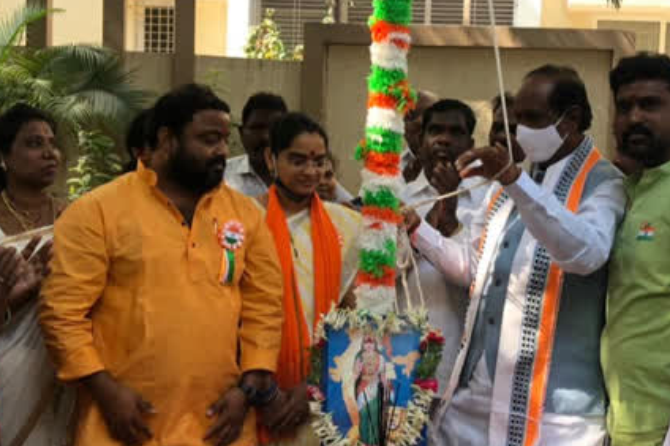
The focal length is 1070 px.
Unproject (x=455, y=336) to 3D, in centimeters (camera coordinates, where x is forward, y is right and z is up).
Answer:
(423, 48, -45)

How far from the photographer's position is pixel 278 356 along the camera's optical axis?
4.11m

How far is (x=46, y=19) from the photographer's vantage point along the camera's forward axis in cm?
990

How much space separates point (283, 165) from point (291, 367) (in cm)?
83

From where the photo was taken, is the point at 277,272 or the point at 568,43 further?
the point at 568,43

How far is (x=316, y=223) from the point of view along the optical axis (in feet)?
14.4

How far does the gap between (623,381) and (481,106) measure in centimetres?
663

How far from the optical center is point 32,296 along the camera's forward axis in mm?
3707

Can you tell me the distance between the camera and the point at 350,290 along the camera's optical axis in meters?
3.86

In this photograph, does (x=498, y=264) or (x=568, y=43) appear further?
(x=568, y=43)

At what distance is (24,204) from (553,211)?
2.62m

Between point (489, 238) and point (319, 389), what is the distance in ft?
3.00

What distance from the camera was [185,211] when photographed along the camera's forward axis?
12.7 ft

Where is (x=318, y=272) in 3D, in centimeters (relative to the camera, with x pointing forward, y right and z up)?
(434, -7, -20)

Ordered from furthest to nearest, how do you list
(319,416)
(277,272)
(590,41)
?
(590,41), (277,272), (319,416)

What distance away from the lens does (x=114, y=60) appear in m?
9.64

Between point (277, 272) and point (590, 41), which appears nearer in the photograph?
point (277, 272)

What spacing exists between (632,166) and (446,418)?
1.08m

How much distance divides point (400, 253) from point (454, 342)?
864 mm

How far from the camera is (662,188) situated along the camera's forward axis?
3326 millimetres

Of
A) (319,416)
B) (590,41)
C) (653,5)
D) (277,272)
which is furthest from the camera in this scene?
(653,5)

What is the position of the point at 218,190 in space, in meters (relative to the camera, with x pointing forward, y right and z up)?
(3.98, -0.43, 0.12)

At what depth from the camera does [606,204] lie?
349cm
